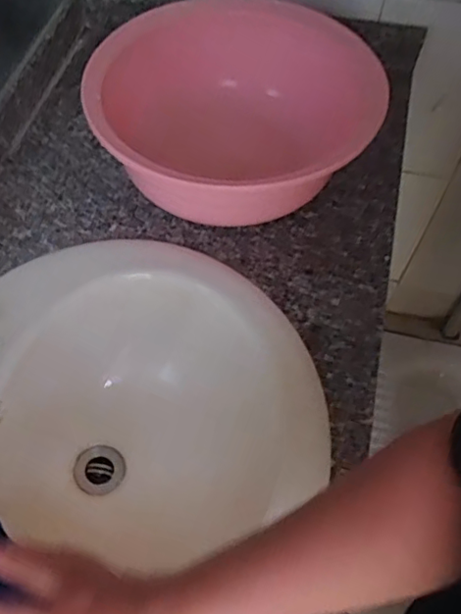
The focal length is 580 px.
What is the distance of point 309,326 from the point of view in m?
0.656

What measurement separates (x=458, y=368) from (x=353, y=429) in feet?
2.749

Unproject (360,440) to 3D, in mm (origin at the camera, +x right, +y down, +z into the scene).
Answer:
(127, 134, 583)

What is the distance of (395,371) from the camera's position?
134.6 centimetres

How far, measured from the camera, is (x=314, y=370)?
62.1 cm

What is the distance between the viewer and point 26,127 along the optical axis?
796 millimetres

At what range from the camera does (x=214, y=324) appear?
0.651 meters

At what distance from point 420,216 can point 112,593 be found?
1029 mm

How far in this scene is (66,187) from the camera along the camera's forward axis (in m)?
0.746

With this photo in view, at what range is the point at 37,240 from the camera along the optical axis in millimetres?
695

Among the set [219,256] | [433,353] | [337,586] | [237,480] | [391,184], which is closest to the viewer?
[337,586]

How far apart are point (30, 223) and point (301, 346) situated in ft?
1.196

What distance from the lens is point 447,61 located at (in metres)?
0.948

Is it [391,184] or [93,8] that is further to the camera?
[93,8]

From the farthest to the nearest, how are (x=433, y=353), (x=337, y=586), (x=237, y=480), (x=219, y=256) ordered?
(x=433, y=353)
(x=219, y=256)
(x=237, y=480)
(x=337, y=586)

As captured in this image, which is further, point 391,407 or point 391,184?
point 391,407

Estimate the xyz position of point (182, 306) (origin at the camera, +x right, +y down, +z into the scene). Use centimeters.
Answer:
(-5.5, 0.1, 65.4)

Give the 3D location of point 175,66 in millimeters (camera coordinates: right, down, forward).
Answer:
(-77, -319, 795)

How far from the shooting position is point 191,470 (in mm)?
657

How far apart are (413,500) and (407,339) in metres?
1.039

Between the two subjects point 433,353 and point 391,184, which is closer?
point 391,184

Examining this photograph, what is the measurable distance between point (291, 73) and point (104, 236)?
1.088 feet

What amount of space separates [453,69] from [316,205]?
0.396 metres
